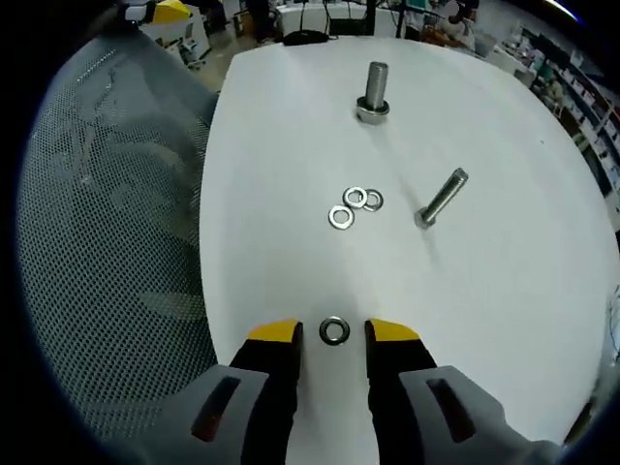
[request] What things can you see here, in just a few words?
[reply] Metal bolts, small metal rings, a white table, grey mesh, gripper fingers
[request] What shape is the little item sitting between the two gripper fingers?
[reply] It is a round ring with a hole in the middle.
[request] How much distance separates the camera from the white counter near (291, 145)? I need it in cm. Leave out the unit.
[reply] 18.4
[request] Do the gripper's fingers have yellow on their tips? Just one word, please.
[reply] Yes
